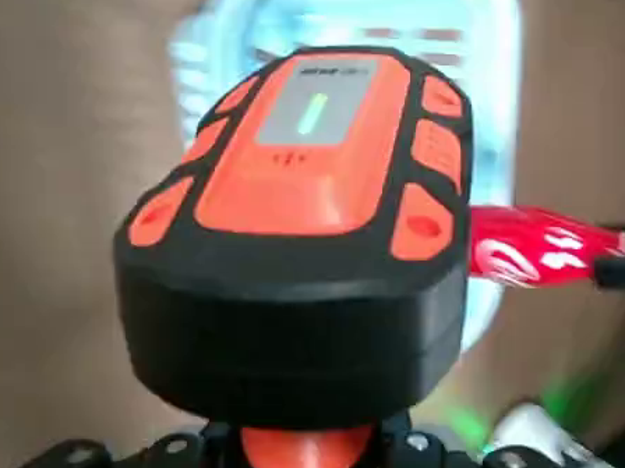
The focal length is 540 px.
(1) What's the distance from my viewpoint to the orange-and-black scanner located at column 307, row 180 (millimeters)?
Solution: 93 mm
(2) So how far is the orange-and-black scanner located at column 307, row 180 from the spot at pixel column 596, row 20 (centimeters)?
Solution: 74.0 cm
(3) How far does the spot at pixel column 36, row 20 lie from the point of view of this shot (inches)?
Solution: 15.2 in
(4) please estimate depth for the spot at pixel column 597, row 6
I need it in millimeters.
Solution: 666 mm
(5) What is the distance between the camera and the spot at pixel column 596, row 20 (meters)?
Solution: 0.673 m
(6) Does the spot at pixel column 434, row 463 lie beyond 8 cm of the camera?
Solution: yes
